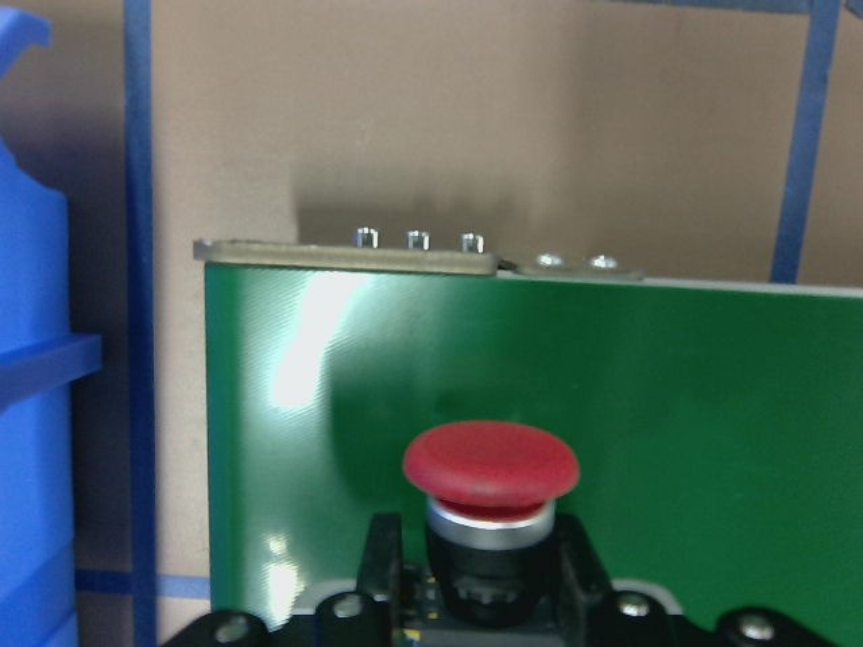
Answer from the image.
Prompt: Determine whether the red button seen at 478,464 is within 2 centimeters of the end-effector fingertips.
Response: no

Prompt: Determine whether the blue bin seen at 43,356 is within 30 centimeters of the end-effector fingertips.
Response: yes

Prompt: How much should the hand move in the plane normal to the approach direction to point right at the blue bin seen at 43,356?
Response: left: 14.0 centimeters; up: 4.2 centimeters

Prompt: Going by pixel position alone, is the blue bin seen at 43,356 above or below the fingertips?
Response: above

